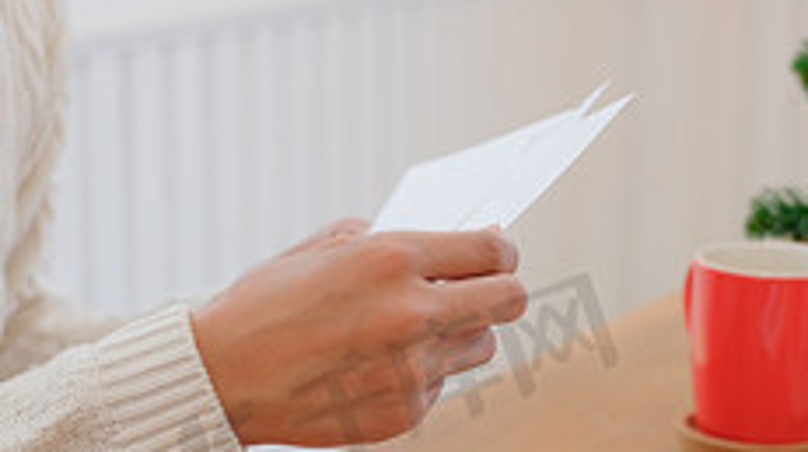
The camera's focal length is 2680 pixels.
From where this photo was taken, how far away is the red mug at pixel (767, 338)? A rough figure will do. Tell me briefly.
The distance between the lens and the red mug at pixel (767, 338) is 4 feet.
